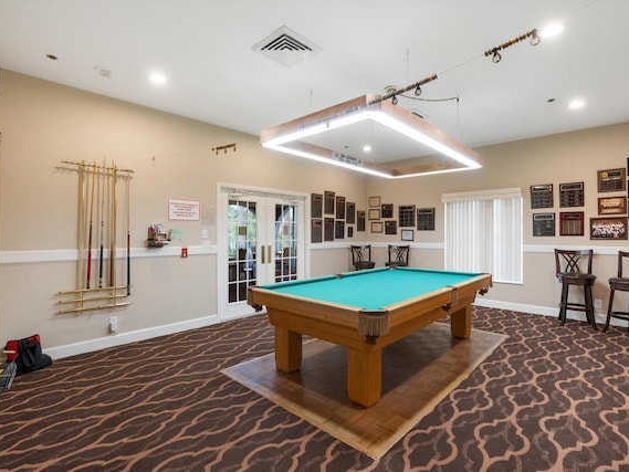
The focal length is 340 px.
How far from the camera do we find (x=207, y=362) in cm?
351

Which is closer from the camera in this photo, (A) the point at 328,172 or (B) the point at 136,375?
(B) the point at 136,375

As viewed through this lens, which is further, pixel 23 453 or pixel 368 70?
pixel 368 70

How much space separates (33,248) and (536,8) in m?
4.83

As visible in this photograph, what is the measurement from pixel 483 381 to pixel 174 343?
332cm

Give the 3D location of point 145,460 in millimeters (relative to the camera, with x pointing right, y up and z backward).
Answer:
(-996, -1325, -2055)

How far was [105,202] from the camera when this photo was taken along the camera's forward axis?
395cm

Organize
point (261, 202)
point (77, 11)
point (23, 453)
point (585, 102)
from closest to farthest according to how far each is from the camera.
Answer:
point (23, 453) < point (77, 11) < point (585, 102) < point (261, 202)

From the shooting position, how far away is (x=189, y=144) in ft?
15.2

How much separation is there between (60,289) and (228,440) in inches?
105

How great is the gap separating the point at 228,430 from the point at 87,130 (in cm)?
344

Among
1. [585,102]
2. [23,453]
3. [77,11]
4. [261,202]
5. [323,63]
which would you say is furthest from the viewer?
[261,202]

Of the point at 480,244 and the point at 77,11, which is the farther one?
the point at 480,244

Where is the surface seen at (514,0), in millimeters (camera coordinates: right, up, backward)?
(1368, 1608, -2315)

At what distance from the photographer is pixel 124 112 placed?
408cm

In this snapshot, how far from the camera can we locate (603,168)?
474cm

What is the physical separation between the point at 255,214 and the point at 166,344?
7.55 feet

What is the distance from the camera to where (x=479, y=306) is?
5807mm

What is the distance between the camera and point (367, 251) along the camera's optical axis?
7.36 m

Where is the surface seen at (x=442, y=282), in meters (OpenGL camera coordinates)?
(1.40, -0.51, -3.73)

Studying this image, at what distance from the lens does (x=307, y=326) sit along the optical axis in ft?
9.43

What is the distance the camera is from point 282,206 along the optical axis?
5.91 metres

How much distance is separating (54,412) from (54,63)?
3014 mm
